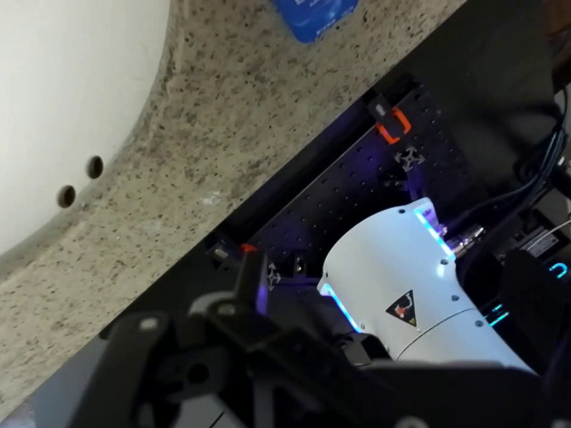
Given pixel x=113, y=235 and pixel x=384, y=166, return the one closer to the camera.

pixel x=113, y=235

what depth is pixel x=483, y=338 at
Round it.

~44 cm

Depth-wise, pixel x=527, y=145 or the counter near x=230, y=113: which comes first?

the counter near x=230, y=113

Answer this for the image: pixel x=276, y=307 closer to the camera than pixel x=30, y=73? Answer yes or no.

no

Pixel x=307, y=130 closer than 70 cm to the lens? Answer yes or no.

yes

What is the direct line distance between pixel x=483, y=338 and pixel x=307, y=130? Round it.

~29 cm

